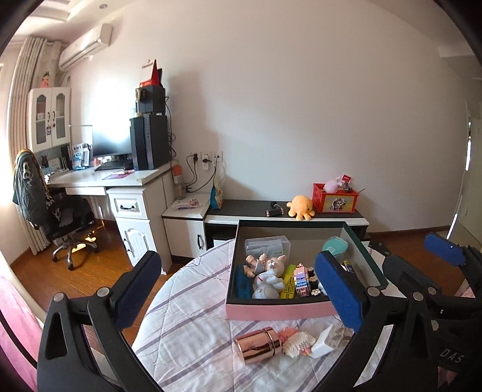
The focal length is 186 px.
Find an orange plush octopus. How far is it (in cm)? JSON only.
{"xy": [300, 206], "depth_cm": 118.5}
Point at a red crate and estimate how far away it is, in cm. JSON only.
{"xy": [335, 201], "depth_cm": 123.1}
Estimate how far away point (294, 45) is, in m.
1.030
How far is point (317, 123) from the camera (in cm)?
124.3
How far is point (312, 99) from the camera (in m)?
1.185
